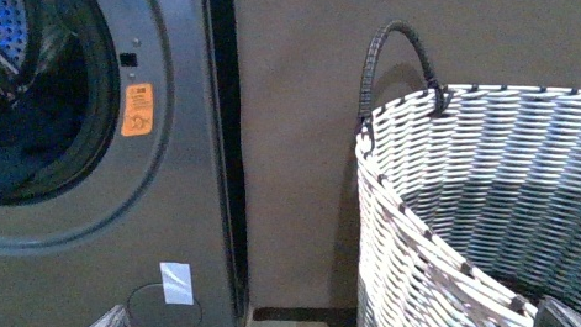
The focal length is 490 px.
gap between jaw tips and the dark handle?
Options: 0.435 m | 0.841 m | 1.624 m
0.435 m
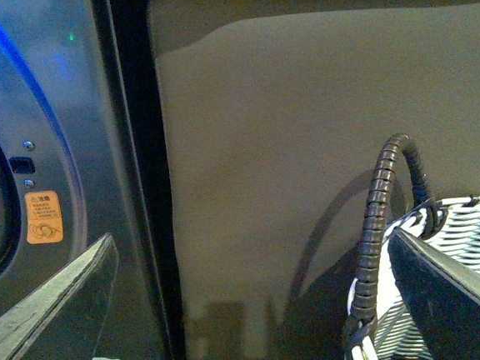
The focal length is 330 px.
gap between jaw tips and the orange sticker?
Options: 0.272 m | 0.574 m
0.272 m
